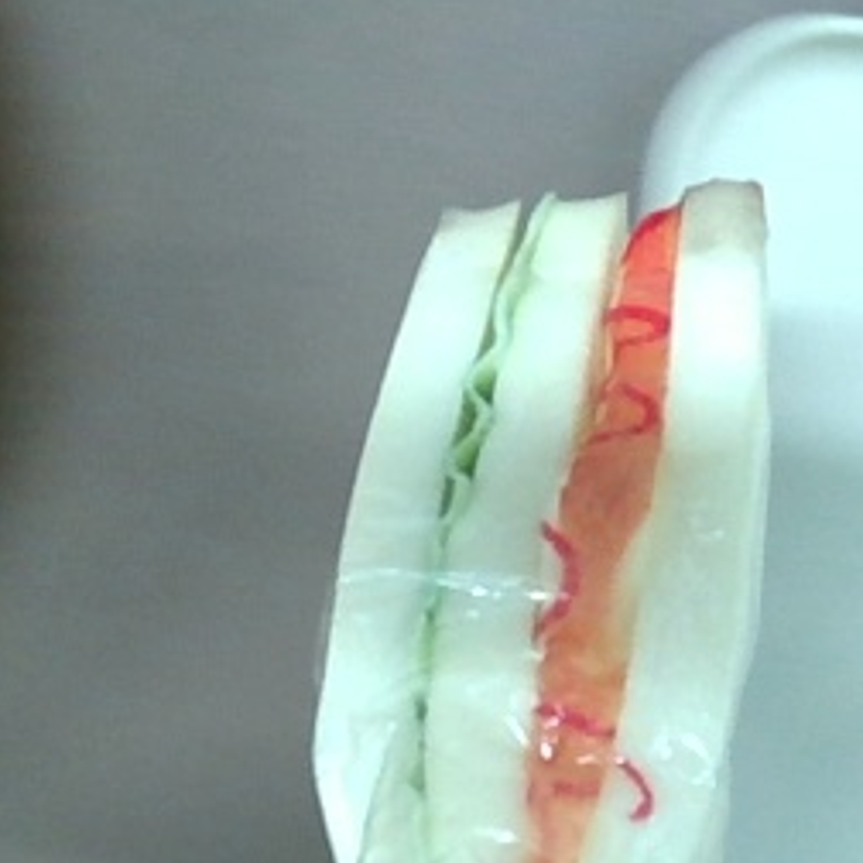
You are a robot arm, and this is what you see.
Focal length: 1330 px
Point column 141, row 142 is 0.0 centimeters above the table.
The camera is 29.0 centimeters above the table.
